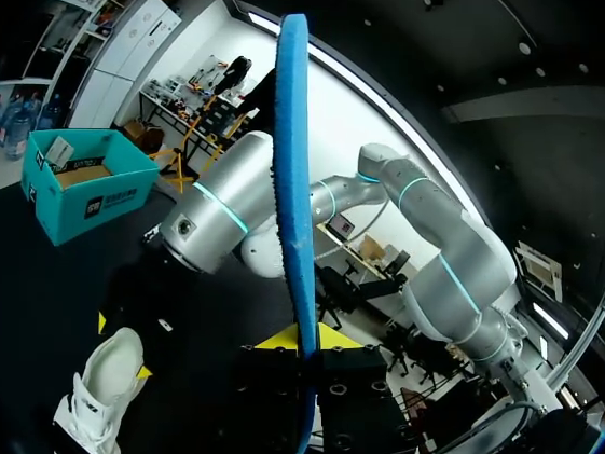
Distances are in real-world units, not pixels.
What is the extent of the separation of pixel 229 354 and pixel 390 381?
2639 millimetres

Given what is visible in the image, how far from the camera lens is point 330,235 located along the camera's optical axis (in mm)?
2789

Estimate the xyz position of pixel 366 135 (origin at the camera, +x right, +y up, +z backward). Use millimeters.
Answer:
(895, 1319, -2984)

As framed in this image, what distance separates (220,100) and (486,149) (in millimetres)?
3881

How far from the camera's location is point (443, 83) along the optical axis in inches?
86.20

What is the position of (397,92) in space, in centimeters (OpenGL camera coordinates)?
(123.6, 181.4, -245.8)

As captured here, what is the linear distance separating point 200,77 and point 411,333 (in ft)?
16.10

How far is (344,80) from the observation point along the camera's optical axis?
8.995ft

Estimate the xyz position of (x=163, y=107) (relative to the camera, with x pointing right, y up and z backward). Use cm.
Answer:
(-186.5, 161.8, -232.2)

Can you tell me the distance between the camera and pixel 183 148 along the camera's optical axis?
108.60 inches

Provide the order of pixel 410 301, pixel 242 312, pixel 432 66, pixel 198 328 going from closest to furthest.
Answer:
pixel 410 301 < pixel 198 328 < pixel 242 312 < pixel 432 66

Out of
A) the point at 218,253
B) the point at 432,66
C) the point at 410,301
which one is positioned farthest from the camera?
the point at 432,66

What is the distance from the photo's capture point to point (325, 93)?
282.1 centimetres

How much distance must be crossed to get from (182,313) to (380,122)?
3.33 metres

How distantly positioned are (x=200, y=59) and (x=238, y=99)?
1.08 m

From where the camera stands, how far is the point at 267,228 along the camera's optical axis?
0.28 m

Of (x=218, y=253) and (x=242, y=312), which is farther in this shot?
(x=242, y=312)

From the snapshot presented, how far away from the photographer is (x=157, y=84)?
2.28 meters

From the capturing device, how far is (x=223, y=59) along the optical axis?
2.62m

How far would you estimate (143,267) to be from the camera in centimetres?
47.5

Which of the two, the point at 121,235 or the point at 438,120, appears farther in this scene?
the point at 438,120

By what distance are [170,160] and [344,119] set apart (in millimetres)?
2482

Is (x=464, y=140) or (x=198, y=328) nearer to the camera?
(x=198, y=328)
